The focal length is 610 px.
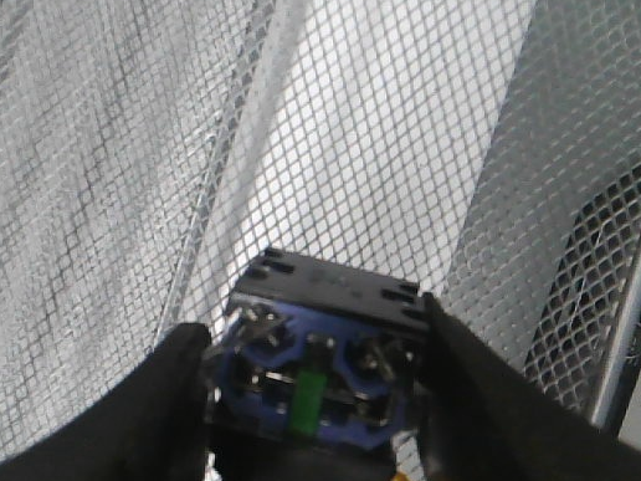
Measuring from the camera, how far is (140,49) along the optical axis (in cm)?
25.8

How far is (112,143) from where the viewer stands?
10.27 inches

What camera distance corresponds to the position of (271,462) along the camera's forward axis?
0.333 ft

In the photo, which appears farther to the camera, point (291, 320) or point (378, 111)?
point (378, 111)

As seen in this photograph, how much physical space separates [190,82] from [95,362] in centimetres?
12.7

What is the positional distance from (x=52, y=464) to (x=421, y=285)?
0.195 metres

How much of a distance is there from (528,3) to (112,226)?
0.640ft

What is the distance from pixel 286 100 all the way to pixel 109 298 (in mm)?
115

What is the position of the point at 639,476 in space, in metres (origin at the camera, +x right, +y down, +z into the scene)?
(0.035, 0.026, 0.068)

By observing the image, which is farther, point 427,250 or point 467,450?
point 427,250

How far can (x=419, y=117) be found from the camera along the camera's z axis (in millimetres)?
250

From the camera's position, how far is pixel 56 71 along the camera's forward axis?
10.26 inches

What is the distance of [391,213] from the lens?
0.253 metres

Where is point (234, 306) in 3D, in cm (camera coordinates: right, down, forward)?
(-1.5, 1.1, 10.3)

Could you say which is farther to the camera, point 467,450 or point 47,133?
point 47,133

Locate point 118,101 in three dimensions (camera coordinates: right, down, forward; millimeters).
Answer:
(-87, -60, 260)

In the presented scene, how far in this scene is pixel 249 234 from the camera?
259 millimetres

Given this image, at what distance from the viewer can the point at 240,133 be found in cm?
25.7

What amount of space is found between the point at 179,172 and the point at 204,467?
0.172m

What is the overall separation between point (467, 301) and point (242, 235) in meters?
0.098

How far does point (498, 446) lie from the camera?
7.7cm
